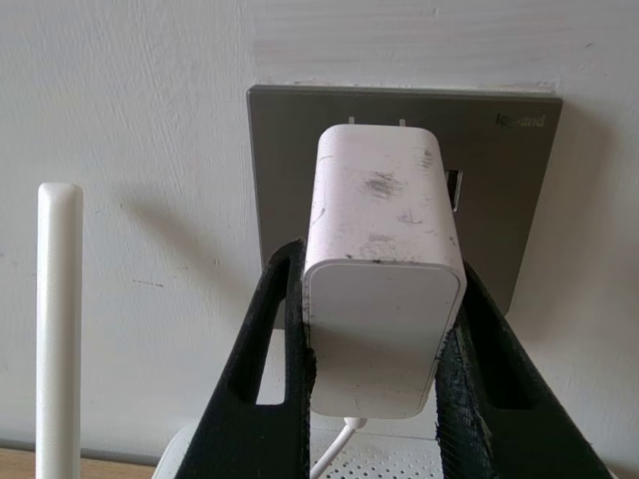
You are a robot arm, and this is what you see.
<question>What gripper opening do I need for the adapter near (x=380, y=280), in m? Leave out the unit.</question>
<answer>0.029</answer>
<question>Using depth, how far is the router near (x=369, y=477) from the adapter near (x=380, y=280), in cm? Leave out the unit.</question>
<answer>13.6</answer>
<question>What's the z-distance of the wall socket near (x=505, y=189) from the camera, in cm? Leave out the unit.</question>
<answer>13.7</answer>
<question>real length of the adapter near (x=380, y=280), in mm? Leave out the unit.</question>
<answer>70</answer>
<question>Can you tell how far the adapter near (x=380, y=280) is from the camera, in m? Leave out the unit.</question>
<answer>0.091</answer>
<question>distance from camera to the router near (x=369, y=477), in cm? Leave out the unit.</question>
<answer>19.9</answer>
